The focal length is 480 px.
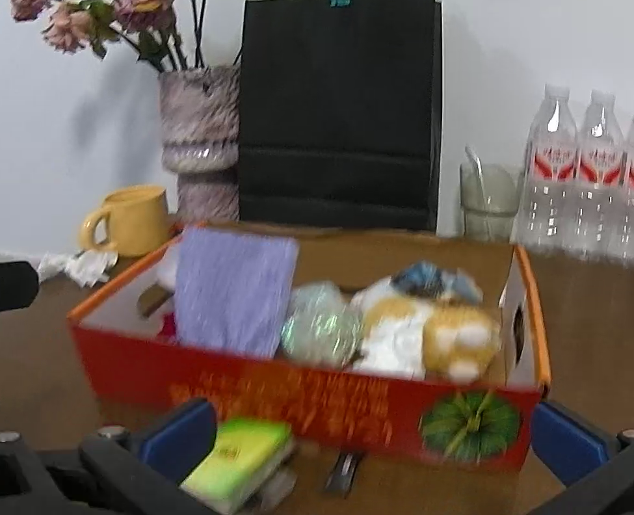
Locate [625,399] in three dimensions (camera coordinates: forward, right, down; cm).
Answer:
(31.7, 24.4, 11.2)

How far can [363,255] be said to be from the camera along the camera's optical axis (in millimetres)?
486

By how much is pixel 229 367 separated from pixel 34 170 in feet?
3.171

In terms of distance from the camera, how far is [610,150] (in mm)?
516

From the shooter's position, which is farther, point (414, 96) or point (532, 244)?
point (532, 244)

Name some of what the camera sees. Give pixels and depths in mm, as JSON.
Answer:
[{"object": "red box", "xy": [309, 398], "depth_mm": 282}, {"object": "green packet", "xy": [241, 460], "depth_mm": 256}, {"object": "yellow plush", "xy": [459, 333], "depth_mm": 338}, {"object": "shiny ball", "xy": [322, 330], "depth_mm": 359}, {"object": "small dark clip", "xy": [342, 470], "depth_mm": 275}, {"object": "purple cloth", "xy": [235, 294], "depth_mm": 377}]

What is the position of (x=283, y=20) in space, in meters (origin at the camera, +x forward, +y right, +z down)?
(0.563, -0.050, -0.300)

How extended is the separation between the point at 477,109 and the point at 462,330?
0.394 metres

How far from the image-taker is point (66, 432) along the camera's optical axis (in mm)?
316

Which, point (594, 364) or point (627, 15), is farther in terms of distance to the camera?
point (627, 15)

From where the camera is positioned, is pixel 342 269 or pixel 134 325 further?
pixel 342 269

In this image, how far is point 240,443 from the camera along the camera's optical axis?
0.273m

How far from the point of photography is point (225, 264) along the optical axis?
389mm

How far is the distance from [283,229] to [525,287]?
251 millimetres

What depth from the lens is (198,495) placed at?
0.238m

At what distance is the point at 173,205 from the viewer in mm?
855

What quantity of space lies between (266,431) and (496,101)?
52.7cm

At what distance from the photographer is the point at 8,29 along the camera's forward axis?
883 millimetres
